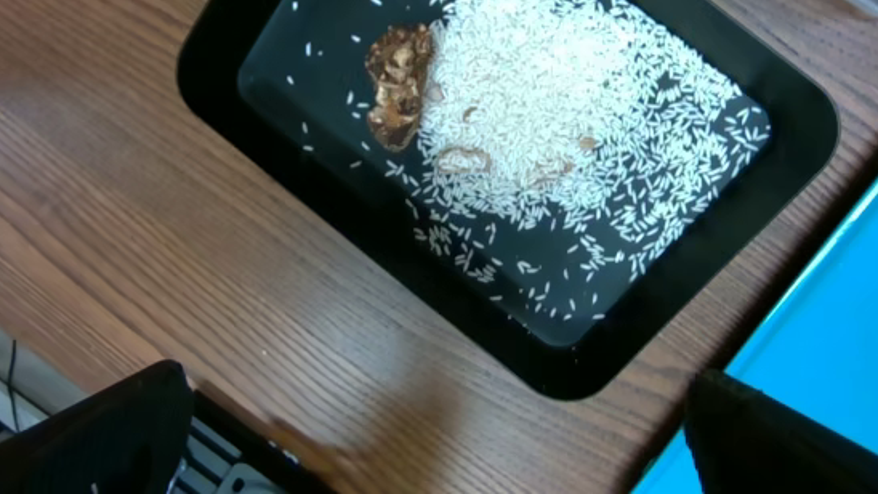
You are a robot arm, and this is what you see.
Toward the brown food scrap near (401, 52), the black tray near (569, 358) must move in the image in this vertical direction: up.
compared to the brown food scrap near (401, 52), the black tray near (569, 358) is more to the right in this shot.
